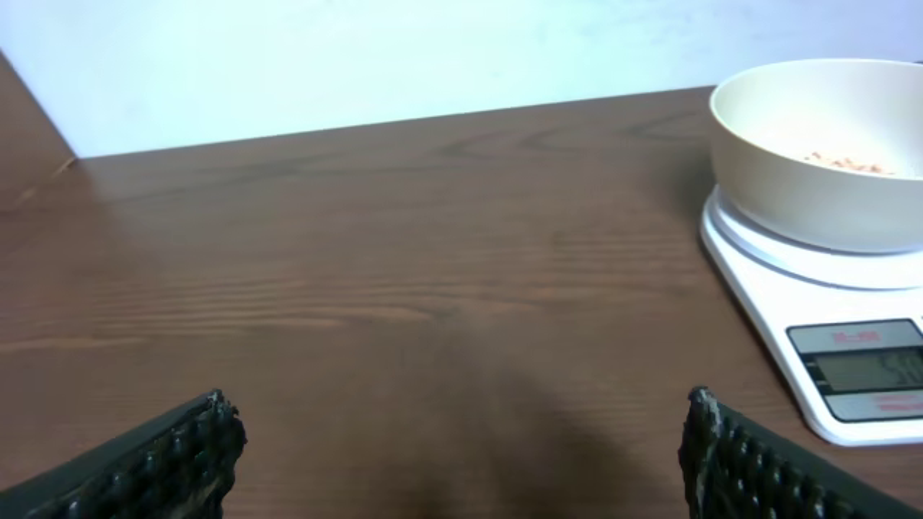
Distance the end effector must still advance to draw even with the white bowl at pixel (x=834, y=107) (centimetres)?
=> ~28.3 centimetres
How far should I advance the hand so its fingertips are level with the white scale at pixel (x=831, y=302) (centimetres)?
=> ~15.8 centimetres
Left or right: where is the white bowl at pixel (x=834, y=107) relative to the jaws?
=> right
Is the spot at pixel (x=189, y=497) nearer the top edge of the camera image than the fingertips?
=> no
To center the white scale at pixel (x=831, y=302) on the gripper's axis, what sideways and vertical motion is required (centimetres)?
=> 21.1 centimetres to the right; 6.7 centimetres down
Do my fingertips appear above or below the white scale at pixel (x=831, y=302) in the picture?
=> below
